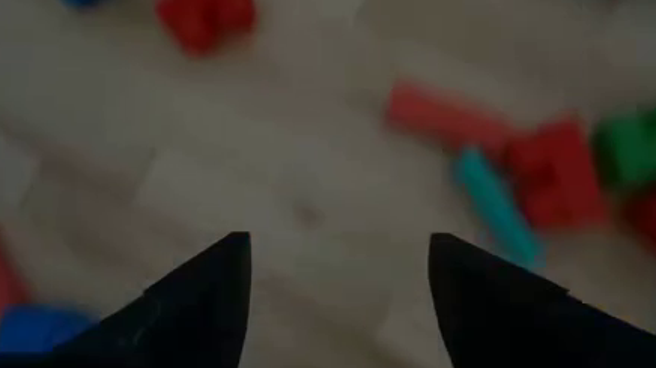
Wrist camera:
**Turned a quarter turn clockwise, would the red two-stud brick @ (208, 9) sit above the red block @ (549, 162) in the picture?**
yes

**If a person has spotted the red two-stud brick @ (208, 9), is looking rightward in the picture the right advice for finding the red block @ (549, 162)?**
yes

